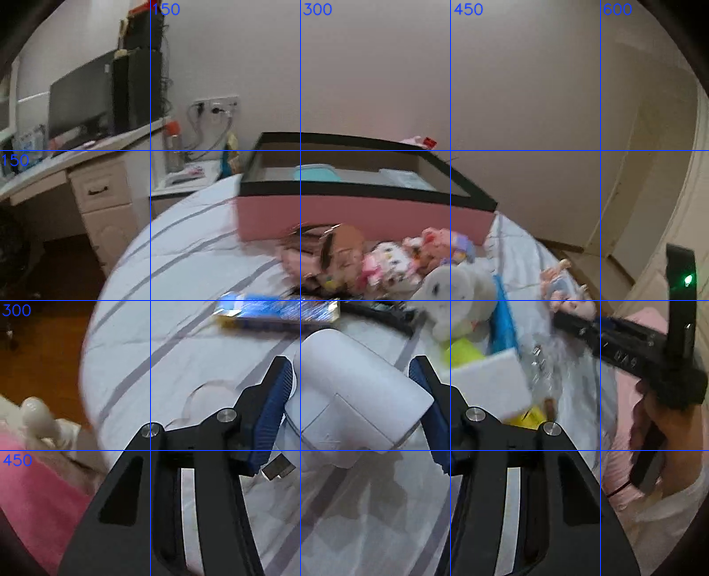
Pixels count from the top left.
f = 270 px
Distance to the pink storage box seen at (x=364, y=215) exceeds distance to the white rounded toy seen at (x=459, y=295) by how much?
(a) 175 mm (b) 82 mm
(b) 82 mm
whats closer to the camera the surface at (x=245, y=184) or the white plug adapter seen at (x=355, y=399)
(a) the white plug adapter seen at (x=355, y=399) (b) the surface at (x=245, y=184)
(a) the white plug adapter seen at (x=355, y=399)
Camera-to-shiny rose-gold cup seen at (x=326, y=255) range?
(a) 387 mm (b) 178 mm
(b) 178 mm
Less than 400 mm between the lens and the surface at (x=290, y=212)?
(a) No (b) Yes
(b) Yes
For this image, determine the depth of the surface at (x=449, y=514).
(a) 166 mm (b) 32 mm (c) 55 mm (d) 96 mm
(d) 96 mm
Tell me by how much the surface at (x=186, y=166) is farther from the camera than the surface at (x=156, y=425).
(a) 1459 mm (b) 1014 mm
(b) 1014 mm
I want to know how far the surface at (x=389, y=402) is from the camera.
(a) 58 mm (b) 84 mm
(b) 84 mm
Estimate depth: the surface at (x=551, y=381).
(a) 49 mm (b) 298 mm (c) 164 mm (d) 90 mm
(c) 164 mm
